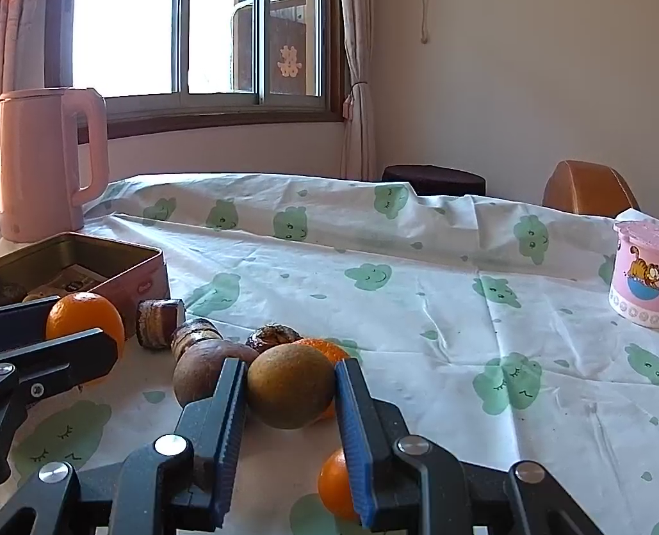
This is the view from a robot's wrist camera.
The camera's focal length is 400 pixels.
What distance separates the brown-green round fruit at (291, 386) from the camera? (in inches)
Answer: About 4.1 in from the camera.
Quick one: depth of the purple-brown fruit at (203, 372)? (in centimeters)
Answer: Roughly 16.8 cm from the viewpoint.
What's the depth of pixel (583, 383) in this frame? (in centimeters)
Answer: I'd say 22.1 cm.
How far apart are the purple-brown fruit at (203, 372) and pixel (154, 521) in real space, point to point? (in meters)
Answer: 0.120 m
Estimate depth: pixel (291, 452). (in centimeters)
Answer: Estimated at 17.4 cm.
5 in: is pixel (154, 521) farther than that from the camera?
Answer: No.
